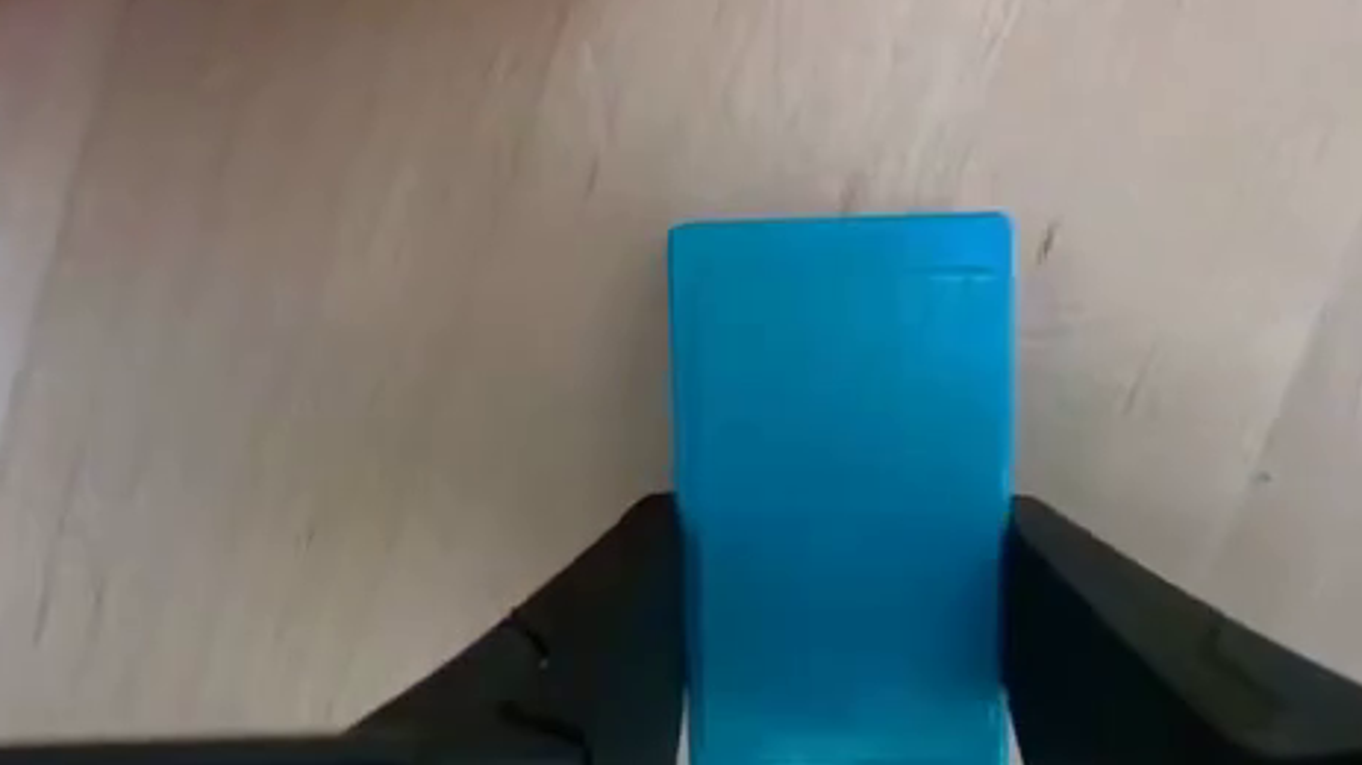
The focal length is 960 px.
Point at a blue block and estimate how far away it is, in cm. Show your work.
Position in the image: (839, 489)
Edges: (678, 507), (1010, 507)
Apparent size = 1010 - 678 = 332 px
Actual size ≈ 3.4 cm
Distance from the camera = focal length * actual size / apparent size = 960 * 3.4 / 332 = 9.8 cm
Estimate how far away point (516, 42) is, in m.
0.105
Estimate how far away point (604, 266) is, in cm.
10.8
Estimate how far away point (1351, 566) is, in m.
0.115
